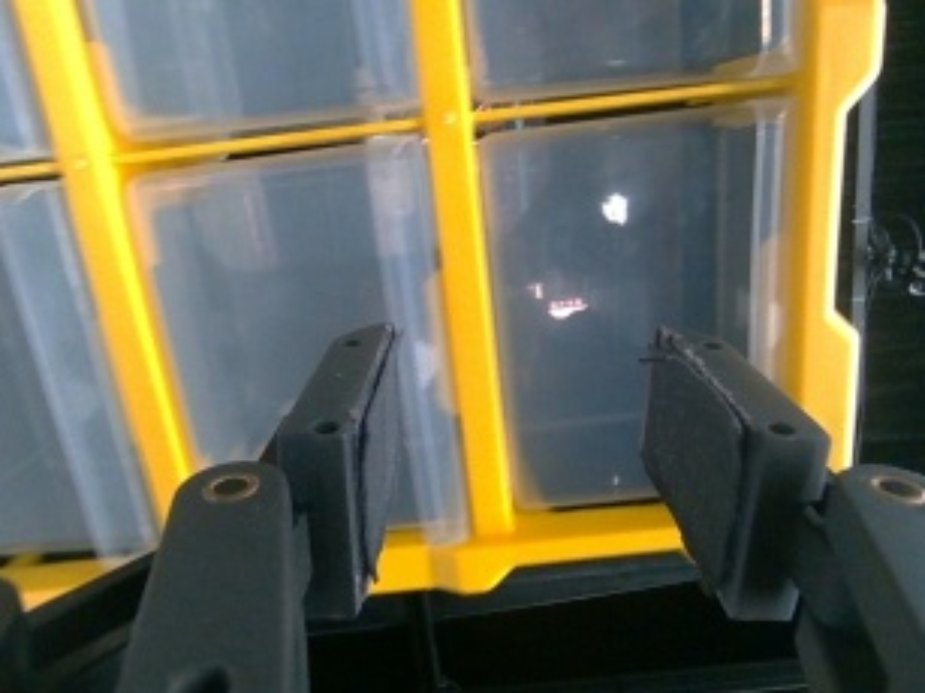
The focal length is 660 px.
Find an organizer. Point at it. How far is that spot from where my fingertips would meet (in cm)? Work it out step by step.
Where the fingertips would meet: at (523, 399), depth ≈ 11.2 cm
Organizer: at (634, 239), depth ≈ 18.2 cm
Ahead = object depth − fingertip depth = 18.2 − 11.2 = 7.0 cm
Right of the fingertips ≈ 3.6 cm
Down from the fingertips ≈ -4.0 cm
Straight-line distance = √(ahead² + right² + down²) = √(7.0² + 3.6² + (-4.0)²) = 8.8 cm
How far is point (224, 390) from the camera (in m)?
0.192
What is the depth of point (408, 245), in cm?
17.7
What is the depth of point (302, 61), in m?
0.166
